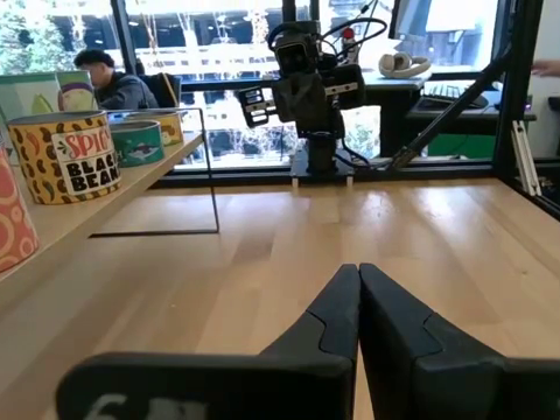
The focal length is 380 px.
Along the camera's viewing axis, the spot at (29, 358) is 14.0 in out.
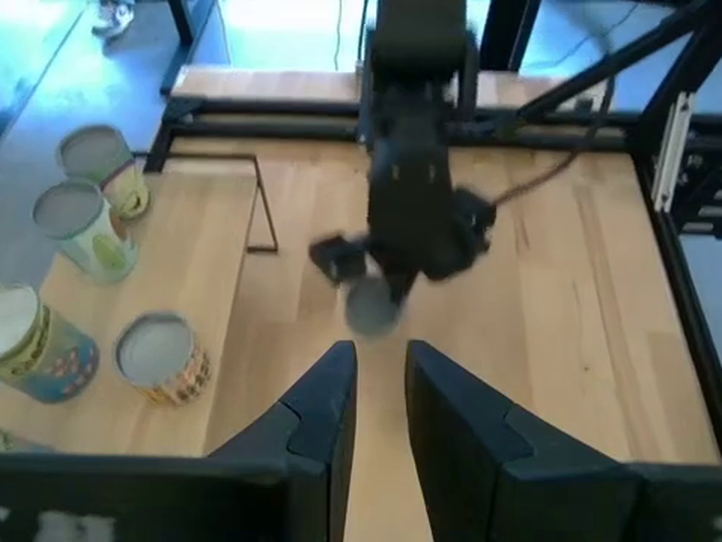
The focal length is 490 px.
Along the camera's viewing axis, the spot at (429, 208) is 13.4 in out.
